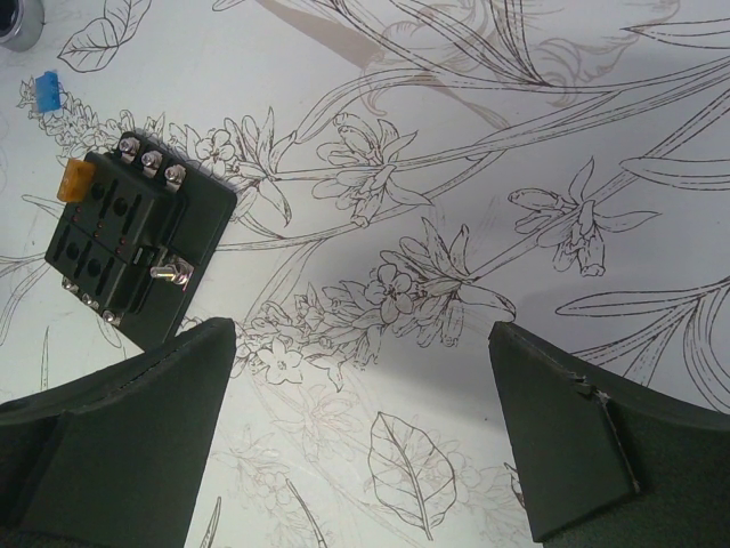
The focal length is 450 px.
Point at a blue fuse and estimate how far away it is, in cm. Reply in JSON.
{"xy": [47, 85], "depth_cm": 23.0}
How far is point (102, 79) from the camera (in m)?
0.222
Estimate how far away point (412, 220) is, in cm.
17.2
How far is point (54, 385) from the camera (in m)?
0.234
